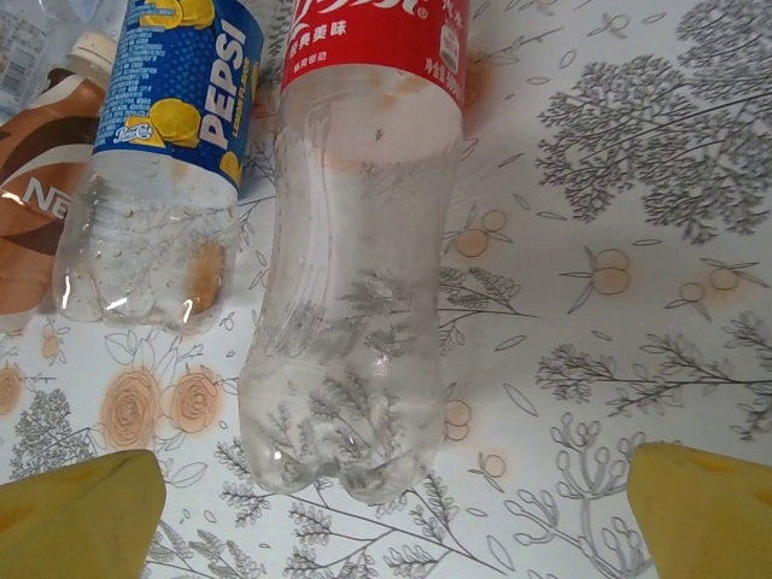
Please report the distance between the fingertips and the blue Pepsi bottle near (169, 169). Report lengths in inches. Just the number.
5.6
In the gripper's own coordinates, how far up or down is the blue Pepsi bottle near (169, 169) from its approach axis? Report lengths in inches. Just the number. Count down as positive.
-1.5
